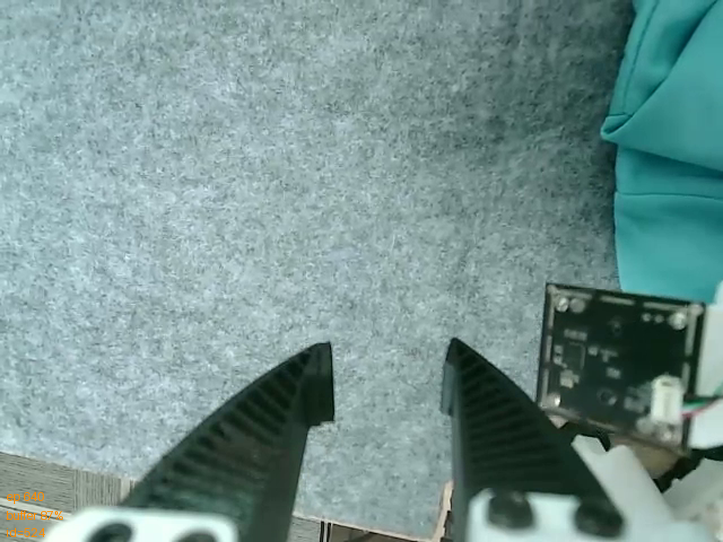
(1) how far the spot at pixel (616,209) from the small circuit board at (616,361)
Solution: 92 millimeters
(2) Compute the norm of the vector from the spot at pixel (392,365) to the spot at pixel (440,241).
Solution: 62 millimeters
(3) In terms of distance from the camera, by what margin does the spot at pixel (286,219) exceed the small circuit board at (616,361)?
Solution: 91 millimeters
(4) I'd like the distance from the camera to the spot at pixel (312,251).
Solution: 220 millimeters
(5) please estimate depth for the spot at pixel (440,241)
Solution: 213 millimeters
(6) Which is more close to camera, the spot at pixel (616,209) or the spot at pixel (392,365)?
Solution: The spot at pixel (616,209)
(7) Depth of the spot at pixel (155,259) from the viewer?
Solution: 230 millimeters
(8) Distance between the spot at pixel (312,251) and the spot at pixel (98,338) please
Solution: 115 millimeters
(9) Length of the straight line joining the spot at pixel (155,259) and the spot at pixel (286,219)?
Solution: 64 millimeters
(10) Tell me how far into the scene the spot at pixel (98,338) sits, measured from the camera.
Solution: 245 millimeters
